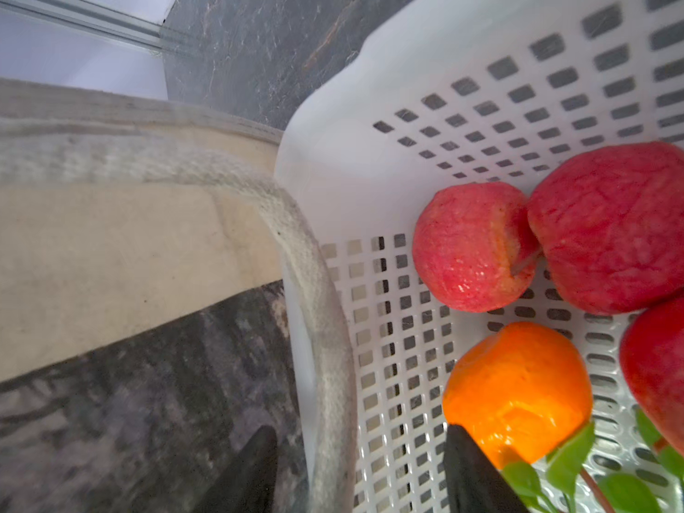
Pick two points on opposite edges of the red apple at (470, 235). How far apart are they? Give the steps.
Actual size ≈ 5.2 cm
Edges: (457, 185), (491, 309)
Size in pixels = √((491 - 457)² + (309 - 185)²) = 129 px
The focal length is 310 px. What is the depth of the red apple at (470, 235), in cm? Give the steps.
Distance = focal length · actual size / size in pixels = 310 · 5.2 / 129 = 12.5 cm
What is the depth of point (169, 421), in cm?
12.1
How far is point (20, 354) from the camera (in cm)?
9.9
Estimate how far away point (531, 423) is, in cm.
11.5
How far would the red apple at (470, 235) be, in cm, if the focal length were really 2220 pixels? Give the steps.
Distance = focal length · actual size / size in pixels = 2220 · 5.2 / 129 = 89.5 cm
